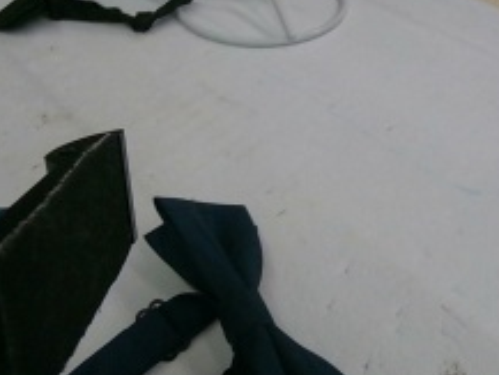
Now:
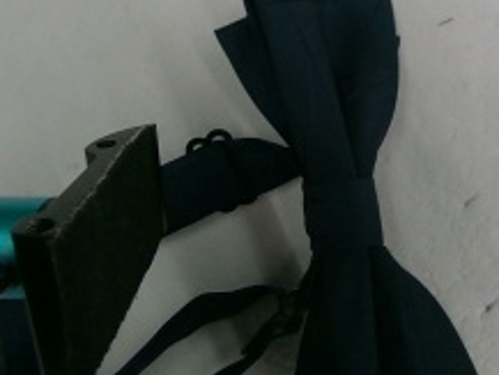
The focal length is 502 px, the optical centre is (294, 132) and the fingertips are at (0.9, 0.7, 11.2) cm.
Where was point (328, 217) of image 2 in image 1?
[236, 318]
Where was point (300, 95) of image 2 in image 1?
[201, 259]
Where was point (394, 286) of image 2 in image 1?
[291, 350]
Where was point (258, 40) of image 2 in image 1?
[172, 231]
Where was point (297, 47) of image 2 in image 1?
[194, 233]
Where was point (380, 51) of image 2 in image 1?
[245, 230]
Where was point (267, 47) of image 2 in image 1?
[178, 233]
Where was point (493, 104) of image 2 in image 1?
[324, 247]
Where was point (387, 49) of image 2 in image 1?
[249, 228]
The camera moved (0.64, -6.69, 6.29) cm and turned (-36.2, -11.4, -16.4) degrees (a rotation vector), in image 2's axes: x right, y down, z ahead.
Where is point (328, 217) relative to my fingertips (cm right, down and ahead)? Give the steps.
Same point in image 1: (236, 318)
Lens distortion: small
Without the rotation = (236, 318) rotated by (36.2, 11.4, 16.4) degrees = (336, -16)
Disparity in y = -16 − 217 = -233 px
Pixels from centre = -16 − 132 = -148 px
Depth = (focal length × move down − pixels from centre × move ahead) / disparity = (502 × (-6.69) − (-148) × 6.29) / (-233) = (-3358.38 − (-930.92)) / (-233) = -2427.46 / (-233) = 10.4 cm
Right of the camera = (x − centre x) × depth / focal length = (328 − 294) × 10.4 / 502 = 0.7 cm
Down from the camera = (y − centre y) × depth / focal length = (217 − 132) × 10.4 / 502 = 1.8 cm
Offset = (right, down, depth) − fingertips = (0.7, 1.8, 10.4) − (0.9, 0.7, 11.2) = (-0.2, 1.1, -0.8) cm
Would the fingertips close on that exact spot? yes
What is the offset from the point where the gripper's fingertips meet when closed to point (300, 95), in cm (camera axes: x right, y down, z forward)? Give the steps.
Same point in image 1: (201, 259)
Lens distortion: small
Without the rotation = (201, 259) rotated by (36.2, 11.4, 16.4) degrees = (317, -85)
Disparity in y = -85 − 95 = -180 px
Pixels from centre = -85 − 132 = -217 px
Depth = (focal length × move down − pixels from centre × move ahead) / disparity = (502 × (-6.69) − (-217) × 6.29) / (-180) = (-3358.38 − (-1364.93)) / (-180) = -1993.45 / (-180) = 11.1 cm
Right of the camera = (x − centre x) × depth / focal length = (300 − 294) × 11.1 / 502 = 0.1 cm
Down from the camera = (y − centre y) × depth / focal length = (95 − 132) × 11.1 / 502 = -0.8 cm
Offset = (right, down, depth) − fingertips = (0.1, -0.8, 11.1) − (0.9, 0.7, 11.2) = (-0.8, -1.5, -0.1) cm
Would the fingertips close on that exact spot? maybe
